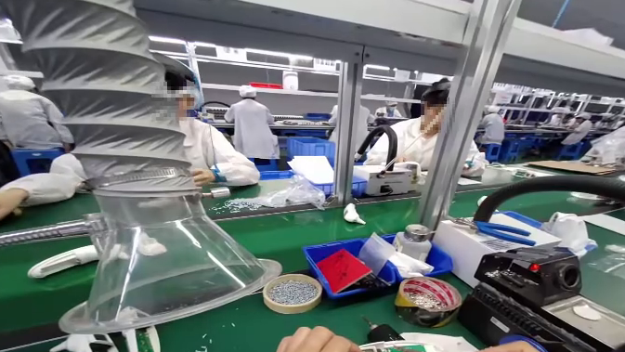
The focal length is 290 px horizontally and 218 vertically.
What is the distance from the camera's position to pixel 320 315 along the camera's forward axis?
358 millimetres

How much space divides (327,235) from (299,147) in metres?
2.895

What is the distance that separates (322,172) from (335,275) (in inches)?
26.48

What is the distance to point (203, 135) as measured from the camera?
1.129 meters

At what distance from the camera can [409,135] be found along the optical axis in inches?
55.38

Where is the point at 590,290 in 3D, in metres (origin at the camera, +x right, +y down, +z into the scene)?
(0.513, 0.268, 0.437)

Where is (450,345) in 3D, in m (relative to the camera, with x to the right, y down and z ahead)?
(0.165, 0.265, 0.283)

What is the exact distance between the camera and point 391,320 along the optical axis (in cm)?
34.0

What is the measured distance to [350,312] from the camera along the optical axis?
1.186ft

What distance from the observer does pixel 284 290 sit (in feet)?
1.320

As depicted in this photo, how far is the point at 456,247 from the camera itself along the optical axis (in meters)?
0.450

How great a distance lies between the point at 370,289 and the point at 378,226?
0.657 meters

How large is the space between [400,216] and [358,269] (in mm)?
628

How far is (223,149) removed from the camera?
44.68 inches

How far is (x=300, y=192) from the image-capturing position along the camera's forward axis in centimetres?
86.1

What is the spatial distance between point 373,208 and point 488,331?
2.172 feet

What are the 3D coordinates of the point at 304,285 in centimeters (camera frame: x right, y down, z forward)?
(-1.3, 21.9, 41.3)

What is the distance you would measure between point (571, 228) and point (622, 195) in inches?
8.61
